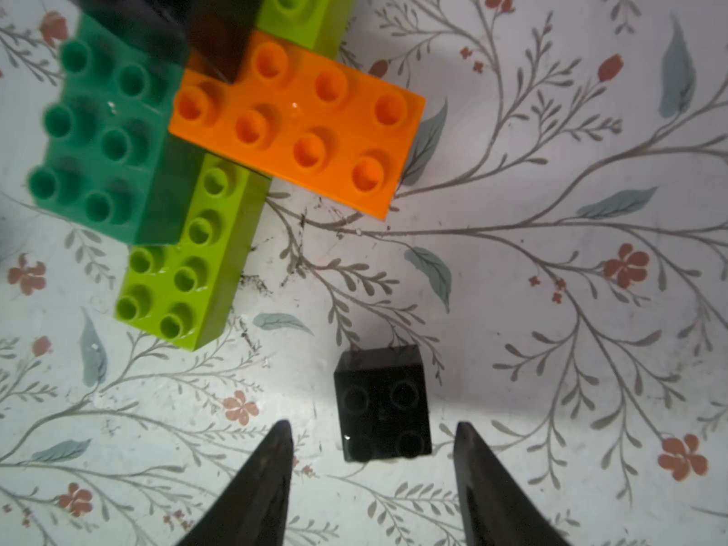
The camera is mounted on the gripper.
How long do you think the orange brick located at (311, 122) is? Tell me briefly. I'd put the orange brick located at (311, 122) at 6.2 cm.
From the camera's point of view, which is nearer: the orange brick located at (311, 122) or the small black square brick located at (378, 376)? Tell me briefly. Going with the orange brick.
